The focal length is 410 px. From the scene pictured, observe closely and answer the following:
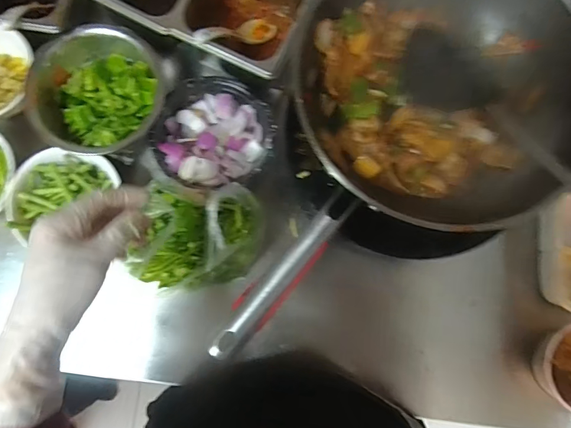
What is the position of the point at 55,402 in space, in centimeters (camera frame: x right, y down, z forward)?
(-17.5, 14.4, 29.6)

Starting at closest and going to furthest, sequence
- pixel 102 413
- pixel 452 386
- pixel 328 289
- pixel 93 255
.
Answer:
pixel 93 255
pixel 328 289
pixel 452 386
pixel 102 413

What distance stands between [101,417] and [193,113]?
1157 millimetres

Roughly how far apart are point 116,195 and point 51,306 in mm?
102

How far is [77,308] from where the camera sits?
28.9cm

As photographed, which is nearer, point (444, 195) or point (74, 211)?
point (74, 211)

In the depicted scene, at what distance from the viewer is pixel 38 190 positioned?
515 millimetres

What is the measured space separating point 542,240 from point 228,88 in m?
0.49

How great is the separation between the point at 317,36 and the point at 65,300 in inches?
15.76

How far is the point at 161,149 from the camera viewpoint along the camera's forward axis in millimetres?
564

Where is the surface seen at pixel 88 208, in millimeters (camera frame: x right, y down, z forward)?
(-154, -4, 310)

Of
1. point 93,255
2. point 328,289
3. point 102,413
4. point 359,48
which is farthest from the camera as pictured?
point 102,413

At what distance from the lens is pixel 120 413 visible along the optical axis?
51.80 inches

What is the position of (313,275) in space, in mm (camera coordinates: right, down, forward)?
(39, 89, 602)

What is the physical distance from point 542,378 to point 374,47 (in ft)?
1.57

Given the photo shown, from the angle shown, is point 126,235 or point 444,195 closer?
point 126,235

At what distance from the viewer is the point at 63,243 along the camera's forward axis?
0.947 ft

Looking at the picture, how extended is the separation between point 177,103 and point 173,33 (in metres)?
0.10

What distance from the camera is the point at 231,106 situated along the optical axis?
1.998 feet

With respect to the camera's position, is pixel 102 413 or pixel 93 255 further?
pixel 102 413

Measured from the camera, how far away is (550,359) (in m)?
0.56

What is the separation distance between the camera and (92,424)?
1272 mm

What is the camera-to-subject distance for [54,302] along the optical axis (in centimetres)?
27.5
